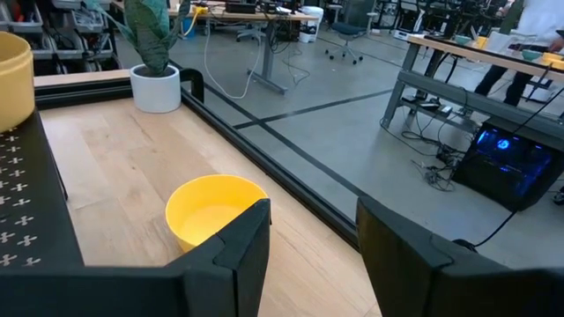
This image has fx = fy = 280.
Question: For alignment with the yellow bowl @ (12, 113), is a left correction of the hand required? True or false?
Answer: true

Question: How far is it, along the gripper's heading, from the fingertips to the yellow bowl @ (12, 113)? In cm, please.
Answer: 12.3 cm

